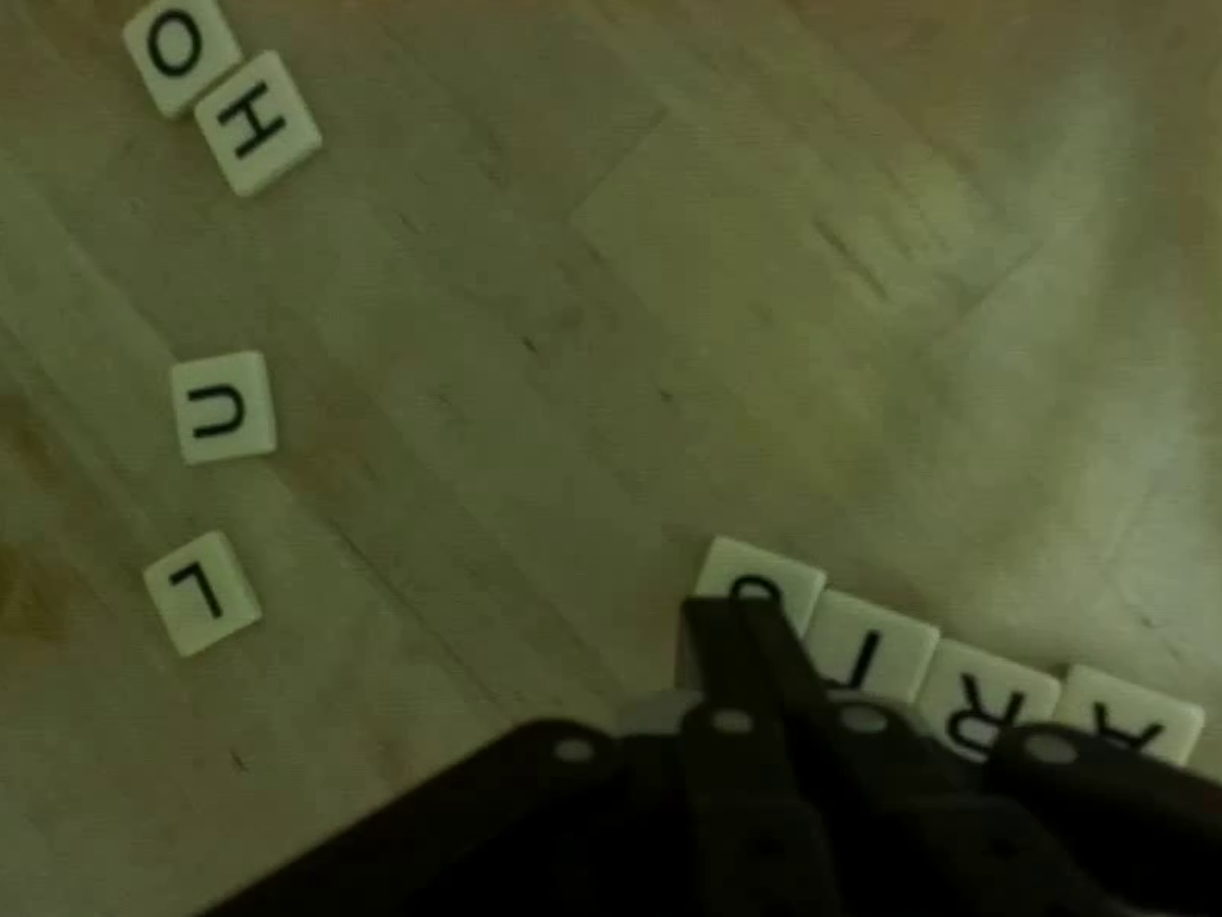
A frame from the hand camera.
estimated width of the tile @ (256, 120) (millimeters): 19
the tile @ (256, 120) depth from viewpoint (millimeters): 202
